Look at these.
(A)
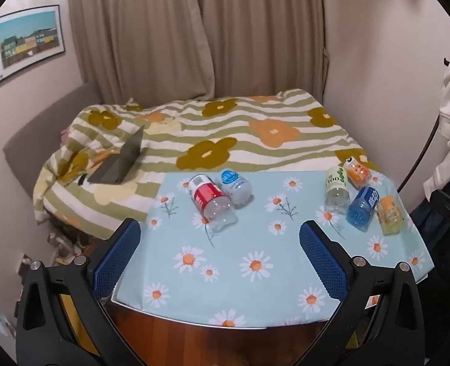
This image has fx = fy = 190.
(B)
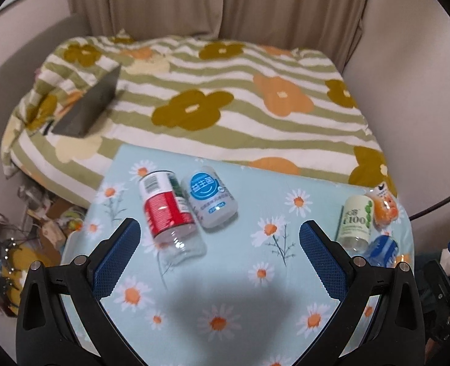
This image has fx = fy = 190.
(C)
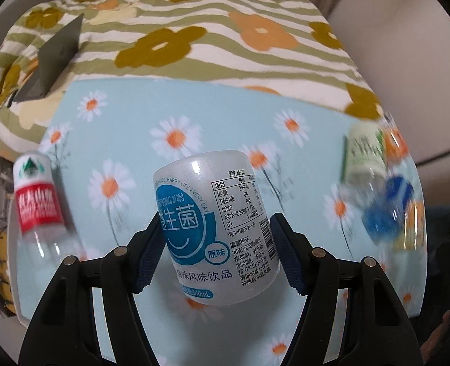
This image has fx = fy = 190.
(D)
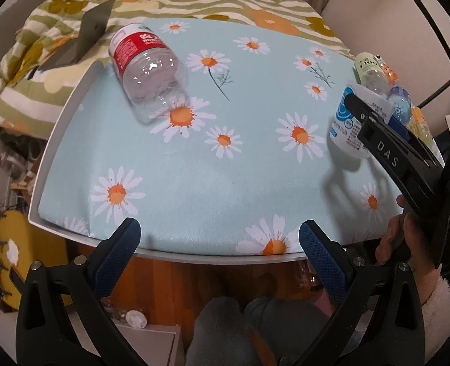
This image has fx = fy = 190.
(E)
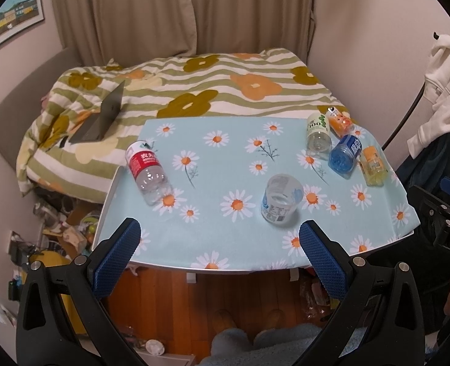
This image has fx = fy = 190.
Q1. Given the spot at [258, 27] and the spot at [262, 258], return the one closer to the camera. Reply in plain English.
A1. The spot at [262, 258] is closer to the camera.

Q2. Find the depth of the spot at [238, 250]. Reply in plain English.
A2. Around 30.9 cm.

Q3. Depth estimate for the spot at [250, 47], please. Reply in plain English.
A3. That's 132.6 cm.

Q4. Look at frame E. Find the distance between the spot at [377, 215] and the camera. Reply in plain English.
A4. Its depth is about 32.5 cm.

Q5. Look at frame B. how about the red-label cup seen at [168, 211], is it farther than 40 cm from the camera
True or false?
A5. False.

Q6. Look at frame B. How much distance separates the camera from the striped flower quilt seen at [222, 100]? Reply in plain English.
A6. 66.1 cm or so.

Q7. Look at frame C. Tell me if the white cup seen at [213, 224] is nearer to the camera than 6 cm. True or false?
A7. False.

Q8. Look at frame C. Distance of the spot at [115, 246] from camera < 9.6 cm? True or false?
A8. False.

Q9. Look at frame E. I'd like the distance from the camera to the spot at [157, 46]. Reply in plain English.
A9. Depth: 119.8 cm.

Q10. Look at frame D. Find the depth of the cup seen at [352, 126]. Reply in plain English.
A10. 15.7 cm.

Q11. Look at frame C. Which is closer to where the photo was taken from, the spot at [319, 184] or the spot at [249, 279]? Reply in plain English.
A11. The spot at [249, 279], by the look of it.

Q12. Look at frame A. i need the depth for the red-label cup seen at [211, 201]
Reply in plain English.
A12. 39.4 cm.

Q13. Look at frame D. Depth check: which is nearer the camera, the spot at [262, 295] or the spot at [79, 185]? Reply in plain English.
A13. Should be the spot at [79, 185].

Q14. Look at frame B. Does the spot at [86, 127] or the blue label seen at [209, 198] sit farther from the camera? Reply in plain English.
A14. The spot at [86, 127] lies farther out.

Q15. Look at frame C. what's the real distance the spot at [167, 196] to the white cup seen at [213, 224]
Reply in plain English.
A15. Roughly 2.5 cm in a straight line.

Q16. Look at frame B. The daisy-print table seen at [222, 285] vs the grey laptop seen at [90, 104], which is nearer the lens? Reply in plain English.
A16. The daisy-print table is in front.

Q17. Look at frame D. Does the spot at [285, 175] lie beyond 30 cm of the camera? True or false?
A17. False.

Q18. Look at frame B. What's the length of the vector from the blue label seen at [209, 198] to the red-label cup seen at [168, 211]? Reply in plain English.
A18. Approximately 5.7 cm.

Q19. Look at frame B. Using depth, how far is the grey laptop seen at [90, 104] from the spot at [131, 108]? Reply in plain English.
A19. Roughly 18.4 cm.

